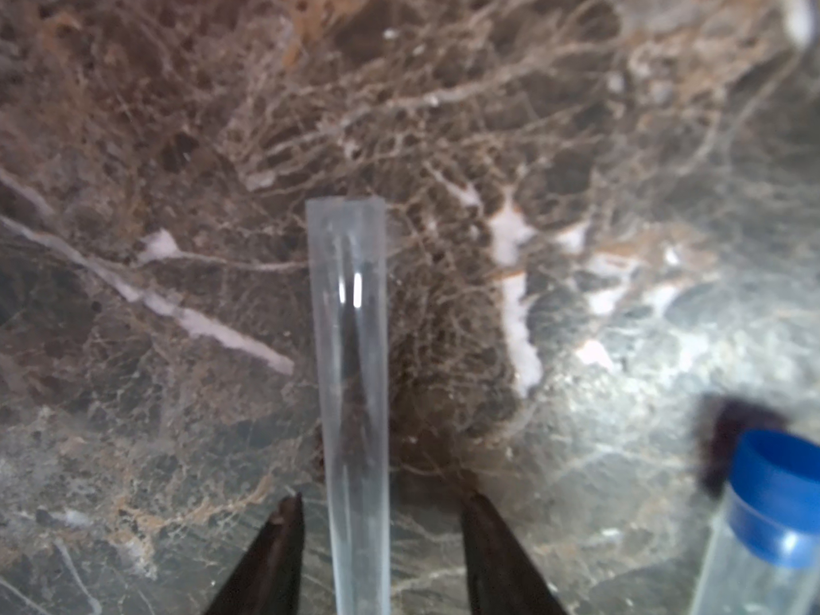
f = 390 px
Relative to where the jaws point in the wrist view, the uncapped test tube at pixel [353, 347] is 3.7cm up.
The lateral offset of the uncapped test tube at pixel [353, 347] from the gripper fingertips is 0.6cm to the left.
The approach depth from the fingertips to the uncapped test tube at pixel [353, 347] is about 1.3cm.
